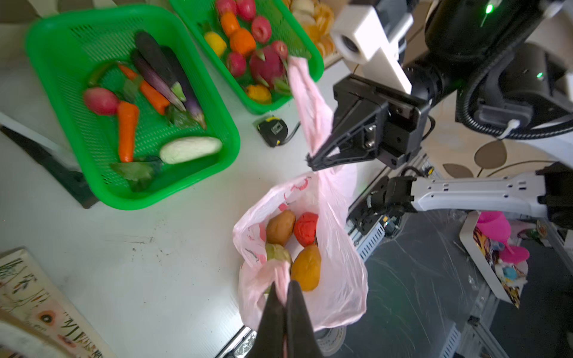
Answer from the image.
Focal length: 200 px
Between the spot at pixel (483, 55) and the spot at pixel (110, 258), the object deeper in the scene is the spot at pixel (110, 258).
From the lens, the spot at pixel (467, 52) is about 18.2cm away.
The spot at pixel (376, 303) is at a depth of 54.3cm.
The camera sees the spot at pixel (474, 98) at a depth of 21.1cm.
